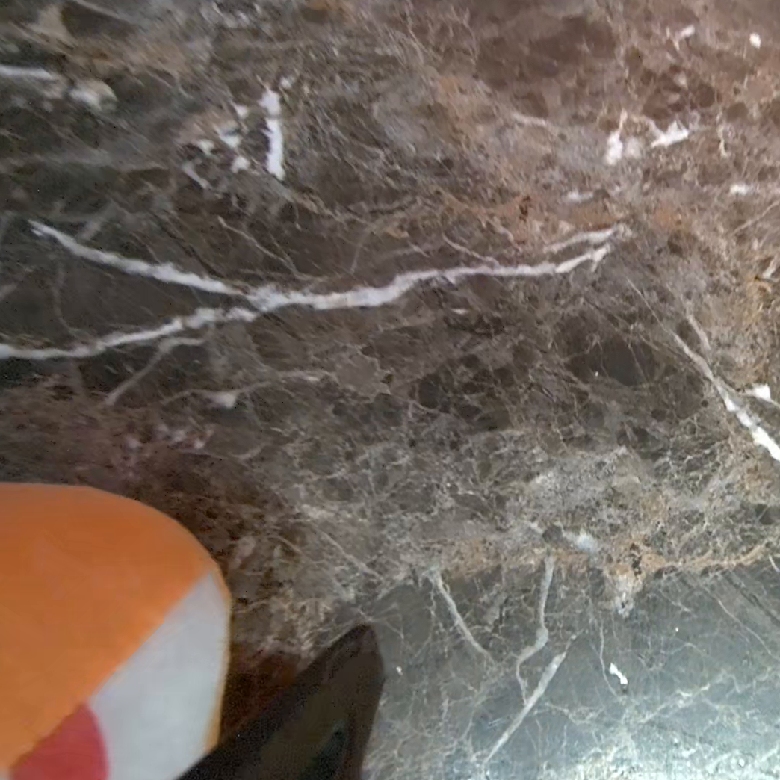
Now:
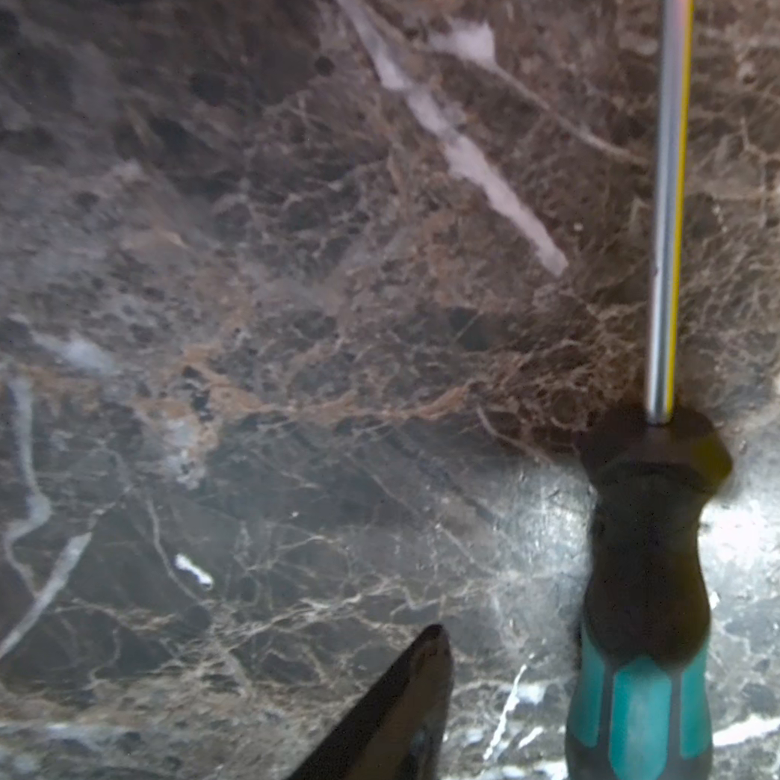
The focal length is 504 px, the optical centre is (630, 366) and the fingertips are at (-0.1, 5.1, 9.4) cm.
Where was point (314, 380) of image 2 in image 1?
[692, 547]
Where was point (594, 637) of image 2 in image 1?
out of view
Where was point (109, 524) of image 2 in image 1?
[577, 645]
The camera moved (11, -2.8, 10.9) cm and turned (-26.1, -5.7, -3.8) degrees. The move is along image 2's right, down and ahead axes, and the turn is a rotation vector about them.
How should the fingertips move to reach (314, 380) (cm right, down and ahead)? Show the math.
In image 1: (692, 547)
Lens distortion: small
Without the rotation = (692, 547) rotated by (26.1, 5.7, 3.8) degrees = (735, 316)
Parallax in x = 735 - 314 = 421 px
Pixels from centre = 735 - 630 = 105 px
Depth = (focal length * move right - pixels from centre * move ahead) / parallax = (504 * 11 - 105 * 10.9) / 421 = (5544 - 1144.5) / 421 = 4399.5 / 421 = 10.5 cm
Right of the camera = (x - centre x) * depth / focal length = (314 - 630) * 10.5 / 504 = -6.6 cm
Down from the camera = (y - centre y) * depth / focal length = (380 - 366) * 10.5 / 504 = 0.3 cm
From the fingertips = (right, down, depth) - fingertips = (-6.6, 0.3, 10.5) - (-0.1, 5.1, 9.4) = (-6.5, -4.8, 1.1) cm
Would the fingertips close on that exact spot? no
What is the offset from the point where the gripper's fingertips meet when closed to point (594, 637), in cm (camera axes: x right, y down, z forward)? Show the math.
In image 1: out of view, so can't triangulate
Depth by eye: about 9.7 cm
Right of the camera: about -0.7 cm
Down from the camera: about 4.9 cm
From the fingertips = (right, down, depth) - fingertips = (-0.7, 4.9, 9.7) - (-0.1, 5.1, 9.4) = (-0.6, -0.2, 0.3) cm
Would the fingertips close on that exact spot? yes
